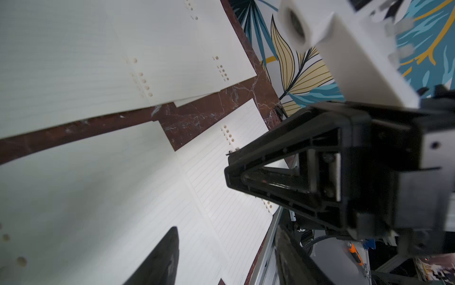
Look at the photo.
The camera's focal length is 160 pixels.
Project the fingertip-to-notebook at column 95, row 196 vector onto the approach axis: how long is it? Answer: Around 52mm.
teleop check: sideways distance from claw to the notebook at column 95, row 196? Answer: Left: 127mm.
